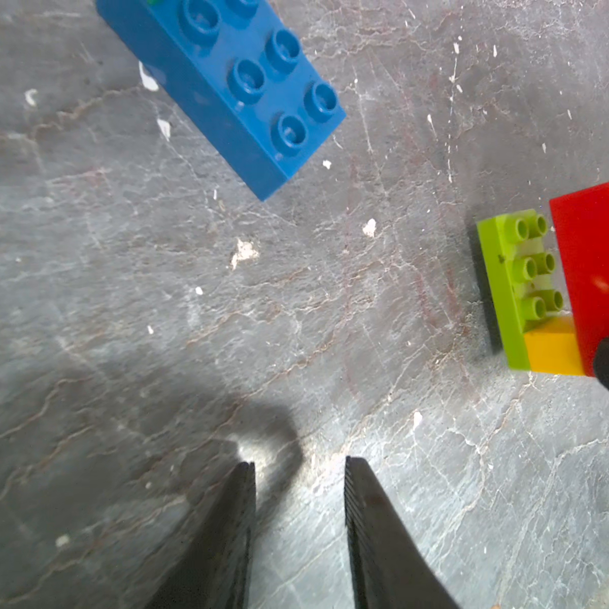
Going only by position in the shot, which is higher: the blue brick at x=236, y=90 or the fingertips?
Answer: the blue brick at x=236, y=90
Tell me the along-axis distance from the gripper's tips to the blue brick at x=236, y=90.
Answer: 3.6 centimeters
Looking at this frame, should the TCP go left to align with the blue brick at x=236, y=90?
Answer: yes
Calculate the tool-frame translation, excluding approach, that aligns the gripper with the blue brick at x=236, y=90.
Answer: 1.6 centimeters to the left; 9.2 centimeters up
